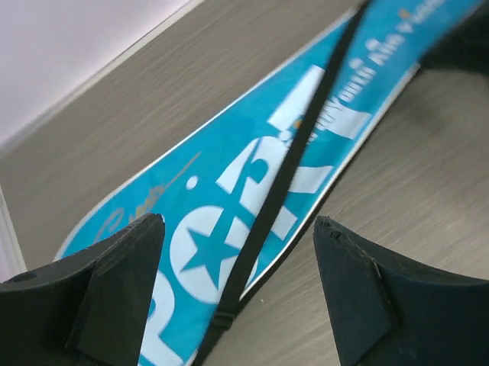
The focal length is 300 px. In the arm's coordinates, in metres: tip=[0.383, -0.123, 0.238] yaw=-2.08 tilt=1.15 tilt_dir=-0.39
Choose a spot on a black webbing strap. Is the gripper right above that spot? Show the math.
Black webbing strap: at (226, 310)
Going straight down, the gripper lands at: (280, 242)
Gap right in the picture ~ -0.057 m
Gap up in the picture ~ -0.065 m
Picture right, in the arm's axes = (cos(yaw), sin(yaw)) = (cos(-2.08), sin(-2.08)) = (-0.487, -0.873)
Picture up, in the arm's axes = (-sin(yaw), cos(yaw)) = (0.873, -0.487)
Move = gap right * picture right + gap up * picture up = -0.057 * (-0.487, -0.873) + (-0.065) * (0.873, -0.487) = (-0.029, 0.081) m
Target = tip + move = (0.383, -0.123) + (-0.029, 0.081) = (0.354, -0.042) m
Length of the move = sqrt((-0.029)**2 + 0.081**2) = 0.086 m
Lined up (within 0.02 m)? 0.086 >= 0.02, so no
